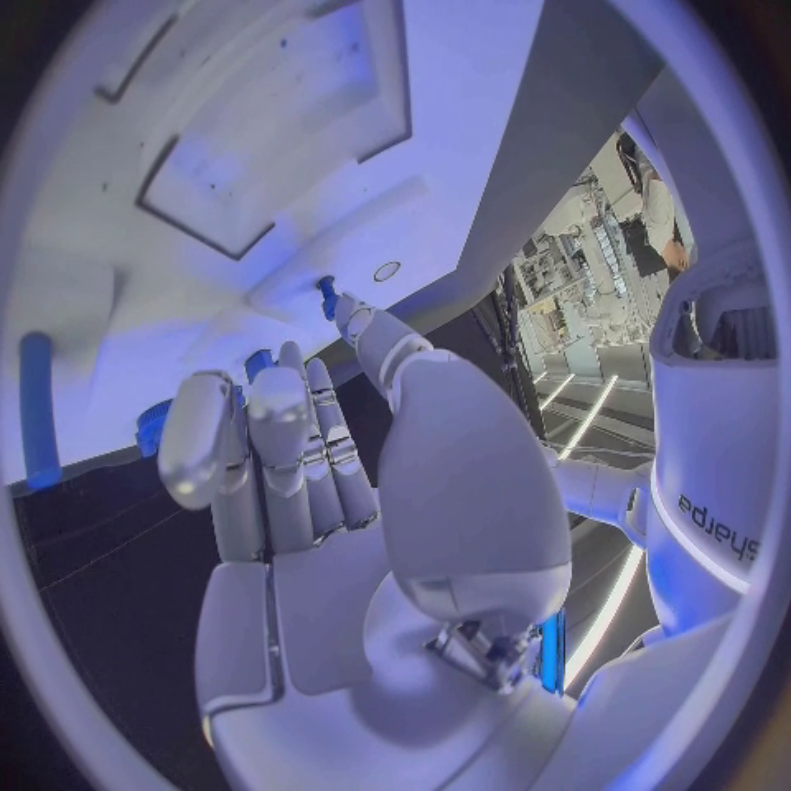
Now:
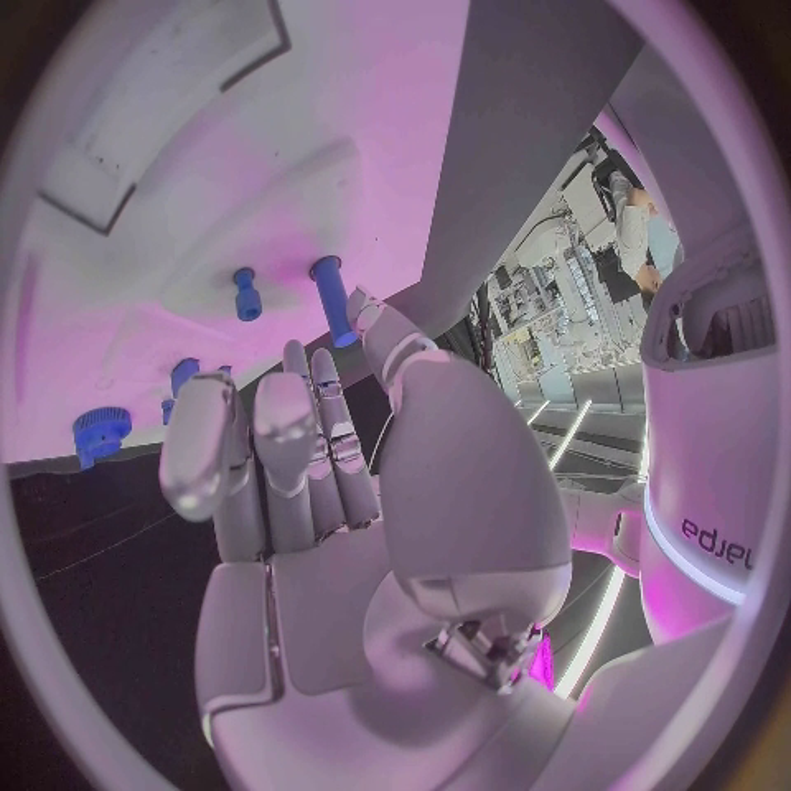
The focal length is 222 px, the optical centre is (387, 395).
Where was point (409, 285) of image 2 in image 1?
[445, 274]
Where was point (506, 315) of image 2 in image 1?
[531, 284]
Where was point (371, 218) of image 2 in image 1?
[427, 229]
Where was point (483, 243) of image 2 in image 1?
[514, 233]
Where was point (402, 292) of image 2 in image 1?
[439, 280]
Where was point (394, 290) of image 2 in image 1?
[432, 280]
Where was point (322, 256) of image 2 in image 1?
[385, 262]
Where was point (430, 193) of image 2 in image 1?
[474, 206]
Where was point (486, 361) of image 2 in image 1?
[512, 334]
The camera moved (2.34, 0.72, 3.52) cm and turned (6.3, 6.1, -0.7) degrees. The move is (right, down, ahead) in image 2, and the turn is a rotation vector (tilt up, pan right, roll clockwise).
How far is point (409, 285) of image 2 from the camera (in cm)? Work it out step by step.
In image 1: (445, 274)
Lens distortion: too large to triangulate
Depth ≈ 23.6 cm
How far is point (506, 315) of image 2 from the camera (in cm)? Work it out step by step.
In image 1: (531, 284)
Lens distortion: too large to triangulate
Depth ≈ 284.5 cm
